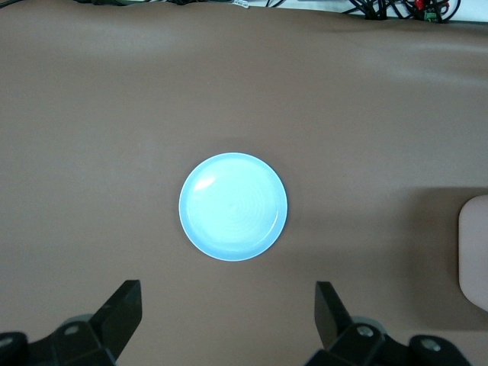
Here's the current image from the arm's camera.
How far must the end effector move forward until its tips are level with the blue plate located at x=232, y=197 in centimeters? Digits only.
35.8
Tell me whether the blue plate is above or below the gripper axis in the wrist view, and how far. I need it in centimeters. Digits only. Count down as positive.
-1.1
